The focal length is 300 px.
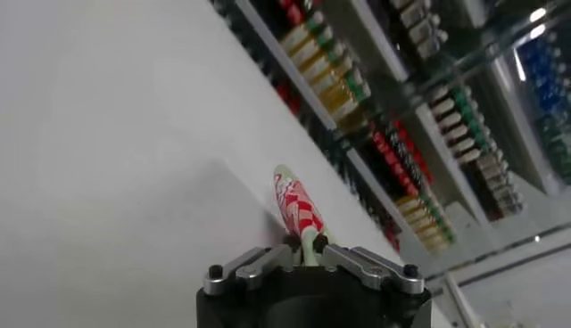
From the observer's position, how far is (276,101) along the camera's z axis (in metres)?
0.538

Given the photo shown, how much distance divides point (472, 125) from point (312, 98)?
74.2 cm

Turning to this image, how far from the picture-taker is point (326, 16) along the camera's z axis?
1.385 meters

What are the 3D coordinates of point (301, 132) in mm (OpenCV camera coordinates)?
(30, -71, 574)

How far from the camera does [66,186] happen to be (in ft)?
0.532

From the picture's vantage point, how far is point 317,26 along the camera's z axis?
1.156 metres

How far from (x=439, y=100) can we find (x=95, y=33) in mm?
1343

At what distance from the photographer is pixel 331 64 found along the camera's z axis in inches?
48.23

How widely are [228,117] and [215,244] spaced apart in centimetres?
17.7

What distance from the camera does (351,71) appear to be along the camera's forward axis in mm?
1270

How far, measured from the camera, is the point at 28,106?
6.55 inches

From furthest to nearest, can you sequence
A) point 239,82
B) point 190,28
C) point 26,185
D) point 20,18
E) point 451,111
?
1. point 451,111
2. point 239,82
3. point 190,28
4. point 20,18
5. point 26,185

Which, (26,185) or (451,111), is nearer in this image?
(26,185)

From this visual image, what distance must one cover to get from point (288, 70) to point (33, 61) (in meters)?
1.083

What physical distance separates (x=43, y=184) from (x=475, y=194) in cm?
173.2

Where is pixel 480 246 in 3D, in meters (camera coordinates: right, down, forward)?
(1.023, 0.406, 1.531)

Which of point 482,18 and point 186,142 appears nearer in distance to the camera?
point 186,142

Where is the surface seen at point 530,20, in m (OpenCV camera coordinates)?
(0.850, -0.517, 1.015)

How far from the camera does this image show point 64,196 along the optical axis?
0.521ft

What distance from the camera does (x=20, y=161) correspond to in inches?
5.88

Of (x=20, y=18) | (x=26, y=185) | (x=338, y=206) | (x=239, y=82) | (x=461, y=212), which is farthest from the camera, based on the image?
(x=461, y=212)

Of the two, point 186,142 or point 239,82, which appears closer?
point 186,142

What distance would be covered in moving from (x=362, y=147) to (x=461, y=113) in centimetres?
45.6
